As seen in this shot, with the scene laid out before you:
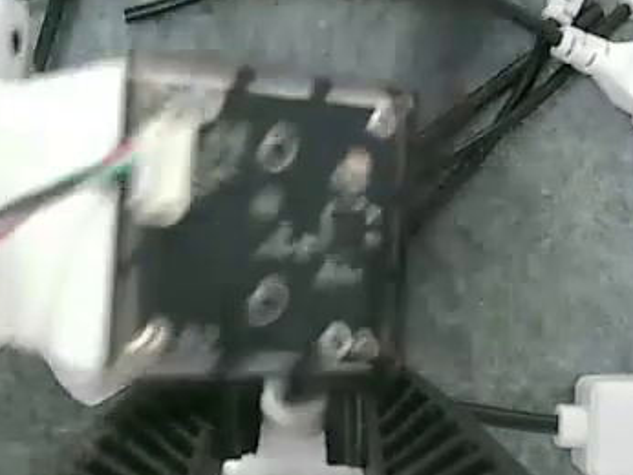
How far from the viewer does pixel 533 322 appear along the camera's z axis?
24.8 centimetres

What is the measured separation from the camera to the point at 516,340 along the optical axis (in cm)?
24.7

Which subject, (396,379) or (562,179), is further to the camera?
(562,179)

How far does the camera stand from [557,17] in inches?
9.53

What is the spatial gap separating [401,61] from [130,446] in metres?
0.173

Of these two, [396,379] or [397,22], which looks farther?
[397,22]

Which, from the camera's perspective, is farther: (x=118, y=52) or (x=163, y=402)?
(x=118, y=52)

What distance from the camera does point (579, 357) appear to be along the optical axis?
249mm

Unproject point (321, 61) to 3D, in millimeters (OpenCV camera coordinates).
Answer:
(1, -52, 245)

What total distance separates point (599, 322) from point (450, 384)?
0.050 metres

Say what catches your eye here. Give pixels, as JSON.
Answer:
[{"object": "circuit board", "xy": [273, 225]}]

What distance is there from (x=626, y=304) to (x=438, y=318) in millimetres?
59

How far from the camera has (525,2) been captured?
0.825 ft

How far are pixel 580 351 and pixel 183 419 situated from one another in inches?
6.65

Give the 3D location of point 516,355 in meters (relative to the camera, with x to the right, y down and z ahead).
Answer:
(0.059, 0.035, 0.247)

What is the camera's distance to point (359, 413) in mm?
117

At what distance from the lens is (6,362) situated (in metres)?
0.225

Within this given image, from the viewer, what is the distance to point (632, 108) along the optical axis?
0.246 metres
